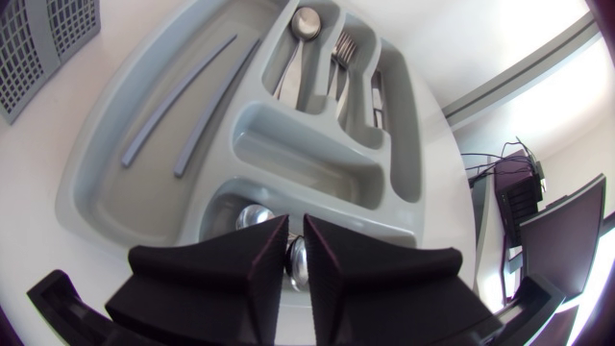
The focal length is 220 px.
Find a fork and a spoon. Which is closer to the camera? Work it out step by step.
Fork: pixel (346, 48), depth ≈ 28.2 cm
Spoon: pixel (252, 216), depth ≈ 13.8 cm
Comparison: 13.8 < 28.2
Answer: spoon
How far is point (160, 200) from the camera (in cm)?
12.3
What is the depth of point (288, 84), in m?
0.21
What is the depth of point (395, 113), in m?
0.27
